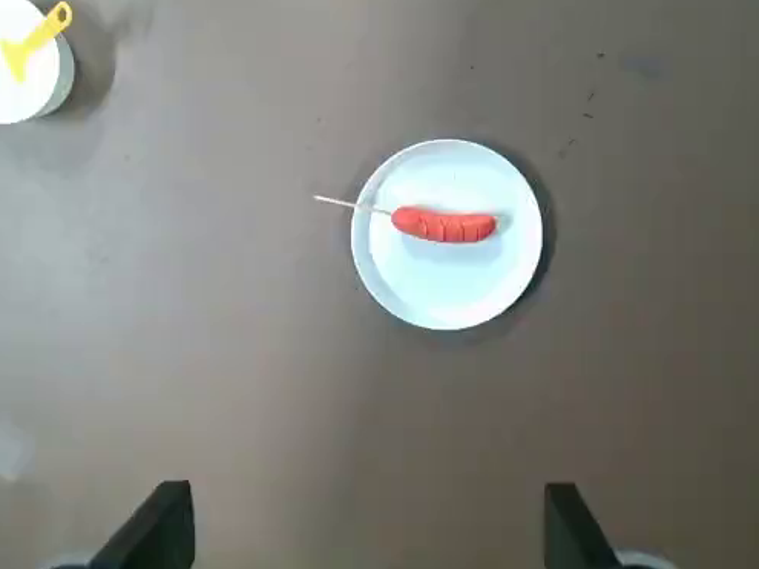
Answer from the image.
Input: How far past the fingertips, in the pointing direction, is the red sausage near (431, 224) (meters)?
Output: 0.41 m
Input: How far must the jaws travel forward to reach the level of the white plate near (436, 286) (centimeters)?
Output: 44 cm
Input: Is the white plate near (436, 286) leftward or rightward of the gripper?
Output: right
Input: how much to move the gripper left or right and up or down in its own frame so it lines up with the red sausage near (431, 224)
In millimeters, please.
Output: right: 32 mm; up: 59 mm
